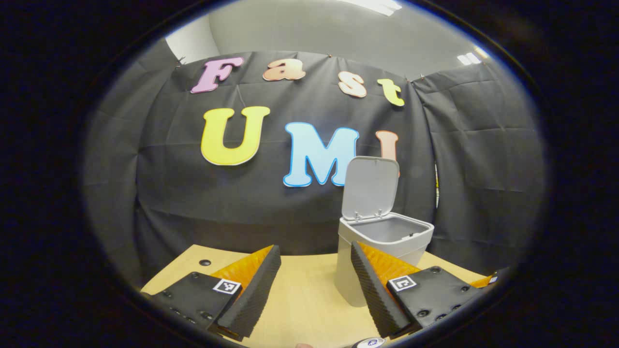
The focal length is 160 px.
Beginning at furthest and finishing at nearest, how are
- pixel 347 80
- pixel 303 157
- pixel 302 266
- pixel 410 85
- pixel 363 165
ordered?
1. pixel 410 85
2. pixel 347 80
3. pixel 303 157
4. pixel 302 266
5. pixel 363 165

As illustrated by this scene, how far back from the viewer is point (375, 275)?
0.254 feet

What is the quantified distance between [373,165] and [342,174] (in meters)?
0.308

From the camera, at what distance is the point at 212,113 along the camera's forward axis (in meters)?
0.636

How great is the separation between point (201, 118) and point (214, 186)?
42.7 cm

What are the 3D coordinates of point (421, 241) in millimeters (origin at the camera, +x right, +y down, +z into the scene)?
(274, 178, 270)

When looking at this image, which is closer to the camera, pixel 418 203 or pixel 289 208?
pixel 289 208

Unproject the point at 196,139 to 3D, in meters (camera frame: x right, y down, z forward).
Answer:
(-0.569, -0.216, 0.613)

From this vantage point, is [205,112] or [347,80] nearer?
[205,112]

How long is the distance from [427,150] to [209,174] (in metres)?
1.429

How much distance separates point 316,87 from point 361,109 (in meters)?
0.314

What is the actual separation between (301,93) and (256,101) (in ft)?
0.868

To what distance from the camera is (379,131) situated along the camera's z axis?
0.860m

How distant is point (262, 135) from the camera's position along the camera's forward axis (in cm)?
69.4

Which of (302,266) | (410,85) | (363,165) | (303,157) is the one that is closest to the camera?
(363,165)

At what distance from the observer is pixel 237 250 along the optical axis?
0.631m

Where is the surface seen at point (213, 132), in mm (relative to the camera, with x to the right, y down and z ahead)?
(-470, -249, 635)

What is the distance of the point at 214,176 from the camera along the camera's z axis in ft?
2.058

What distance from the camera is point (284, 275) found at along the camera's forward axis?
1.622 ft

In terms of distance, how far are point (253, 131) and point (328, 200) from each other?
1.712ft

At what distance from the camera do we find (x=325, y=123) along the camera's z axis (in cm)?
78.3

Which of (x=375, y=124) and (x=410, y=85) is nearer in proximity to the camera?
(x=375, y=124)

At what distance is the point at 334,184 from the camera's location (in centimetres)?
74.3
